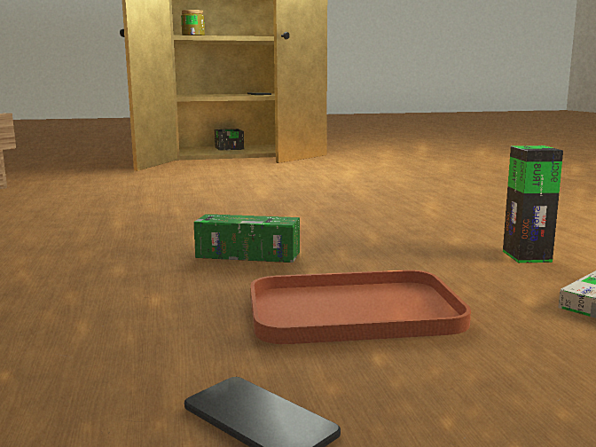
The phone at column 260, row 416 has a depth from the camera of 23.2 inches.
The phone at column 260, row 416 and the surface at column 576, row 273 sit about 26.9 inches from each other.
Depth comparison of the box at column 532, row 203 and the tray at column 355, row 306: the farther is the box.
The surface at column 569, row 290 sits 34.2 inches from the camera.
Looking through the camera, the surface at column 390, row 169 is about 85.7 inches away.
